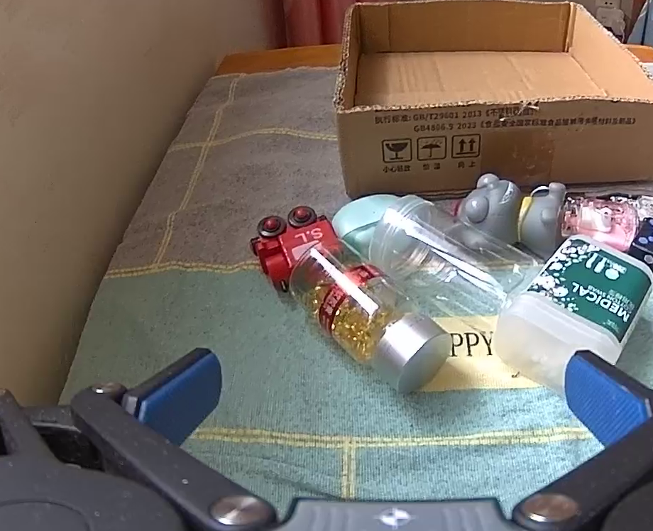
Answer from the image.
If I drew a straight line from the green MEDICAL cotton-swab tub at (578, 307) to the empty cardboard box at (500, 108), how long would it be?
15.1 cm
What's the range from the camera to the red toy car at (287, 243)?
33.5 cm
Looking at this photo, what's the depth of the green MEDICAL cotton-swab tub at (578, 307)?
25.0 cm
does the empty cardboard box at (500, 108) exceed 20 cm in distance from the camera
Yes
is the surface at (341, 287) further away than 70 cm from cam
No
